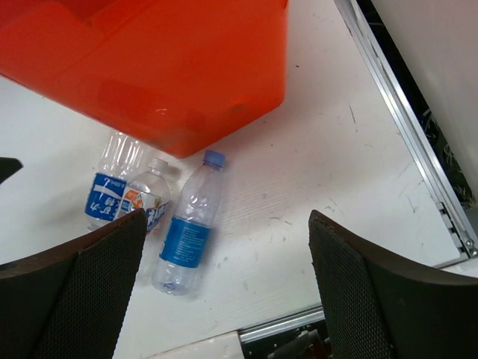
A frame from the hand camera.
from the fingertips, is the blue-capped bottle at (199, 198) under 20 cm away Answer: no
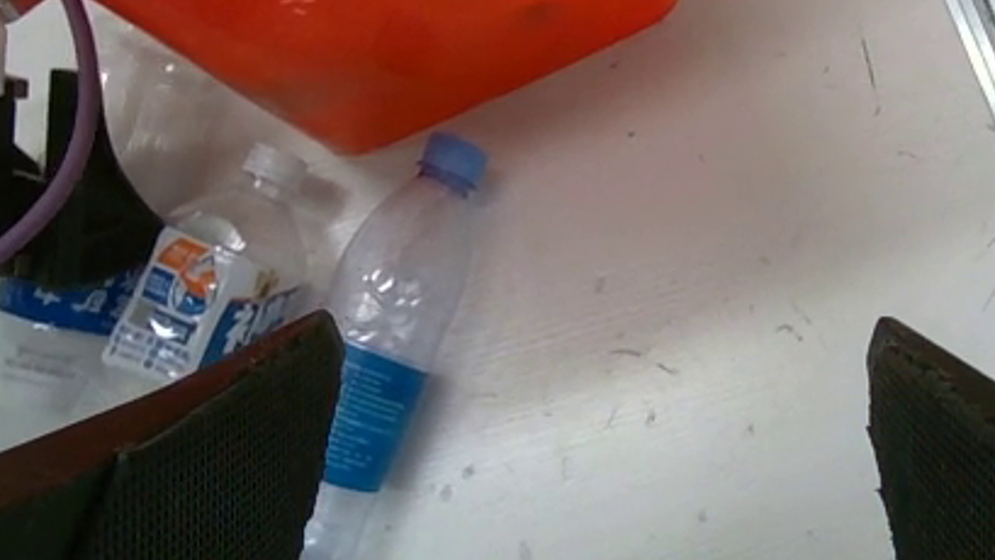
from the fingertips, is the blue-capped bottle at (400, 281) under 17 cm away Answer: no
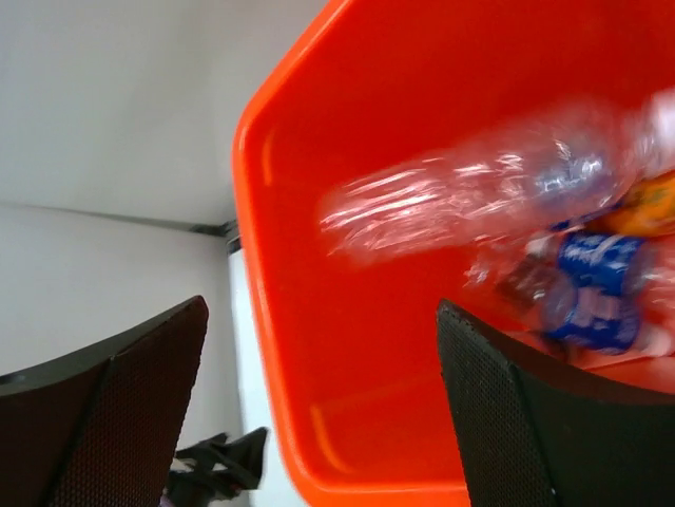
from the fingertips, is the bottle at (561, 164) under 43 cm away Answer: yes
